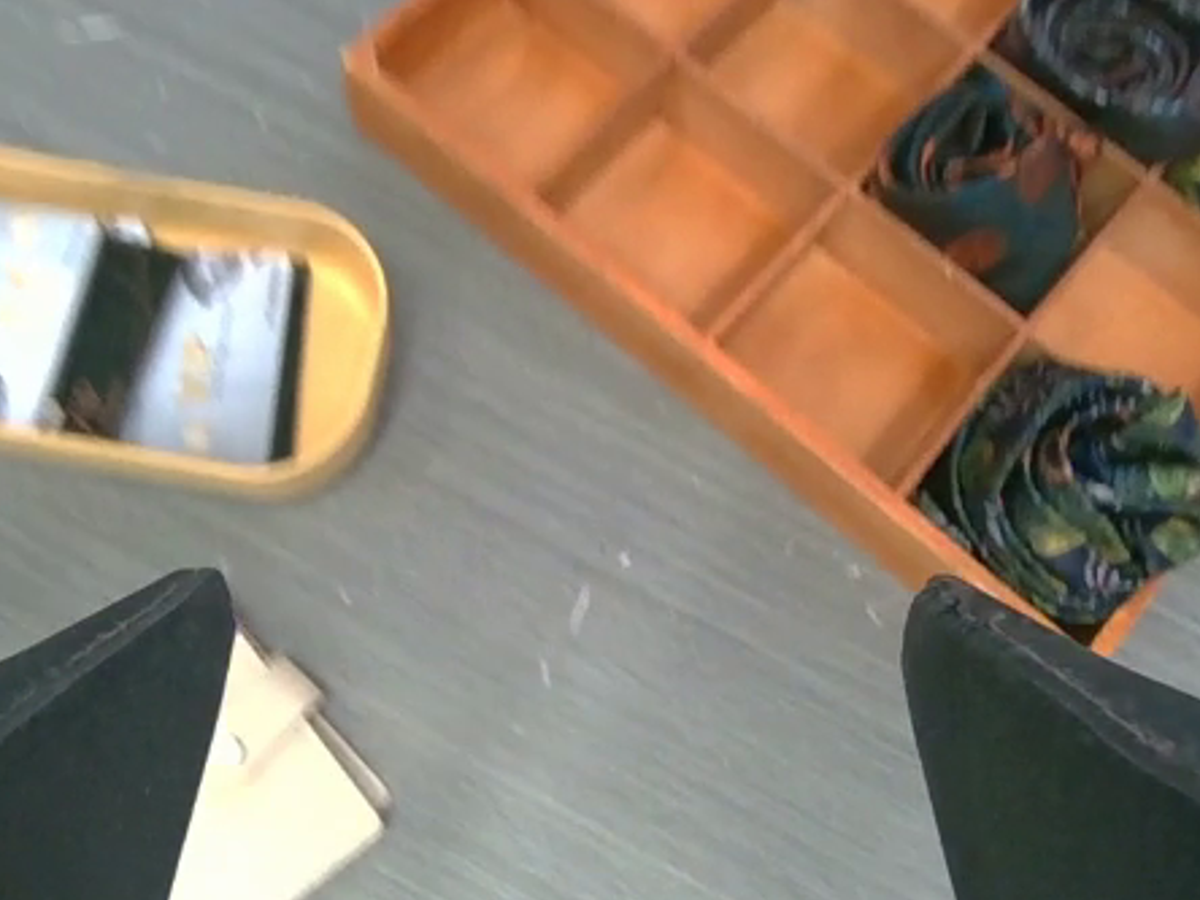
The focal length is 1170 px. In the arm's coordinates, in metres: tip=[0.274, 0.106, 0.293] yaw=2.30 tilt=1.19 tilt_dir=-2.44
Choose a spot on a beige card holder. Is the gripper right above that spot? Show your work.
Beige card holder: at (287, 798)
Where the gripper would land: (507, 752)
Gap right in the picture ≈ -0.074 m
Gap up in the picture ≈ -0.017 m
Picture right, in the arm's axes = (cos(yaw), sin(yaw)) = (cos(2.30), sin(2.30)) = (-0.666, 0.746)
Picture up, in the arm's axes = (-sin(yaw), cos(yaw)) = (-0.746, -0.666)
Move = gap right × picture right + gap up × picture up = -0.074 × (-0.666, 0.746) + (-0.017) × (-0.746, -0.666) = (0.062, -0.044) m
New position = tip + move = (0.274, 0.106) + (0.062, -0.044) = (0.336, 0.062) m
Length of the move = √(0.062² + (-0.044)²) = 0.076 m
Lined up (within 0.02 m)? 0.076 ≥ 0.02, so no
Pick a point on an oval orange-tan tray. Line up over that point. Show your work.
Oval orange-tan tray: at (201, 217)
Where the gripper would land: (507, 752)
Gap right in the picture ≈ -0.119 m
Gap up in the picture ≈ 0.194 m
Picture right, in the arm's axes = (cos(yaw), sin(yaw)) = (cos(2.30), sin(2.30)) = (-0.666, 0.746)
Picture up, in the arm's axes = (-sin(yaw), cos(yaw)) = (-0.746, -0.666)
Move = gap right × picture right + gap up × picture up = -0.119 × (-0.666, 0.746) + 0.194 × (-0.746, -0.666) = (-0.065, -0.218) m
New position = tip + move = (0.274, 0.106) + (-0.065, -0.218) = (0.209, -0.112) m
Length of the move = √((-0.065)² + (-0.218)²) = 0.227 m
Lined up before moving (within 0.02 m)? 0.227 ≥ 0.02, so no
